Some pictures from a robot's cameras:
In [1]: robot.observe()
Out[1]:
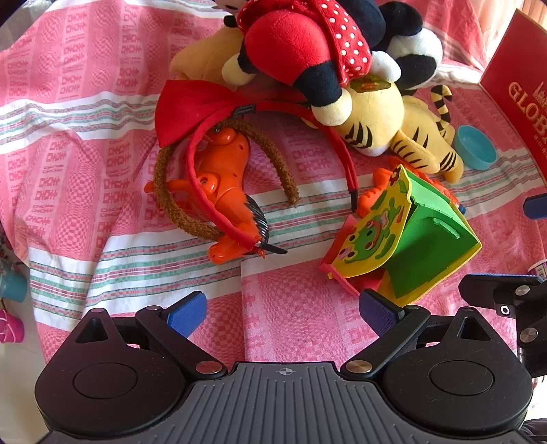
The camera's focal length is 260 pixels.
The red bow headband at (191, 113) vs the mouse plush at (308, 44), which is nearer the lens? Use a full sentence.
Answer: Of the red bow headband at (191, 113) and the mouse plush at (308, 44), the lower depth value goes to the mouse plush.
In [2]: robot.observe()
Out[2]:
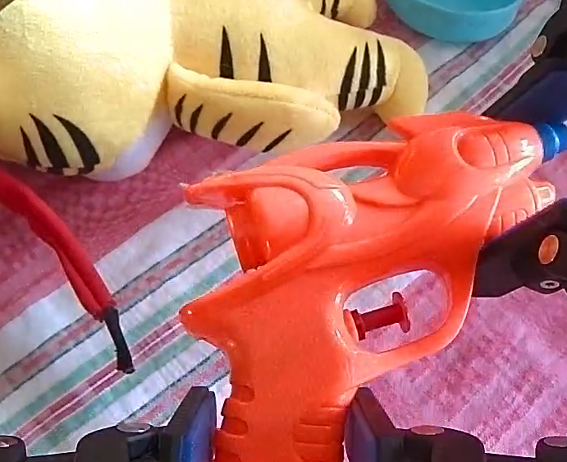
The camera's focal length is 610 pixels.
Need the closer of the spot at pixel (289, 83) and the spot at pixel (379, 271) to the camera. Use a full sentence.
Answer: Between the spot at pixel (289, 83) and the spot at pixel (379, 271), the lens is nearest to the spot at pixel (379, 271).
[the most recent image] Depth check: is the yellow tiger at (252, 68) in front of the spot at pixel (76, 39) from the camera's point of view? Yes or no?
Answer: No
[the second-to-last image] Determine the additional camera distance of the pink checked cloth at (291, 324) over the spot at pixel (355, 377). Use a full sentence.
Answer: From the viewpoint, the pink checked cloth at (291, 324) is farther than the spot at pixel (355, 377) by approximately 15.0 cm.
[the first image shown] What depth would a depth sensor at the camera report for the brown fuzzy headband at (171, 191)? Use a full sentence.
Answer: As far as I can tell, the brown fuzzy headband at (171, 191) is 21.6 cm from the camera.
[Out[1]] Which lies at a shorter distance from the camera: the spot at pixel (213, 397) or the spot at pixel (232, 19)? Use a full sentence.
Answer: When the spot at pixel (213, 397) and the spot at pixel (232, 19) are compared by distance to the camera, the closer is the spot at pixel (213, 397).
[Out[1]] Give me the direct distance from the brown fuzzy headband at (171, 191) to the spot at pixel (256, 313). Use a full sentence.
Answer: In the real scene, the brown fuzzy headband at (171, 191) and the spot at pixel (256, 313) are separated by 13.3 cm, point to point.
